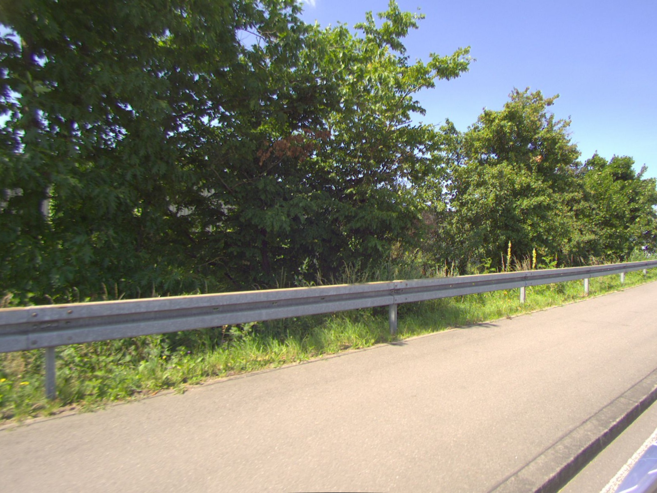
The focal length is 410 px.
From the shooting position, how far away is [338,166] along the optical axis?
10198 mm

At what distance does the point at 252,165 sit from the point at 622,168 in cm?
3518

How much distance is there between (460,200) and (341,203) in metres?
6.30

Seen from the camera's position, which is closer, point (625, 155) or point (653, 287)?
point (653, 287)

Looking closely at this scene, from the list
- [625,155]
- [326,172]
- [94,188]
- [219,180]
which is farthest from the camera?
[625,155]

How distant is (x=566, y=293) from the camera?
9730mm

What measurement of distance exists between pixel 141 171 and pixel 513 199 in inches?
457

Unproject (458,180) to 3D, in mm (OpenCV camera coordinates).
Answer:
(4361, -2110, 13554)

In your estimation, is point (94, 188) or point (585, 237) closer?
point (94, 188)

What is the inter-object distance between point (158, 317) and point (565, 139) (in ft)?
62.7

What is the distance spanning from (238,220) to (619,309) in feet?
26.9

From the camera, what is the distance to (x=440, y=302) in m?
7.83

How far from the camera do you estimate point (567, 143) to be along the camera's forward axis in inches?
569

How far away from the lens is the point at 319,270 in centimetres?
1128

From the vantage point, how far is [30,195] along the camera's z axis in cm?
519

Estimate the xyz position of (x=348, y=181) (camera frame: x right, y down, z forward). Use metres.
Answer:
(0.53, -1.62, 10.53)

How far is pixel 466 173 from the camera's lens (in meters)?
13.3

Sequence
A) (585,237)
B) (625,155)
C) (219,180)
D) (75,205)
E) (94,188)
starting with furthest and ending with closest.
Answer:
(625,155)
(585,237)
(219,180)
(75,205)
(94,188)

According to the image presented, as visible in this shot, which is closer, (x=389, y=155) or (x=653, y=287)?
(x=389, y=155)

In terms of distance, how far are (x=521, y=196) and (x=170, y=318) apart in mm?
16748

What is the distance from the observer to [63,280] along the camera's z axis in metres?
4.66

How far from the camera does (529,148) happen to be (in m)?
14.4

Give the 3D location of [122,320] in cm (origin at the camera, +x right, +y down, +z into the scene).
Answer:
(-974, 335, 1955)
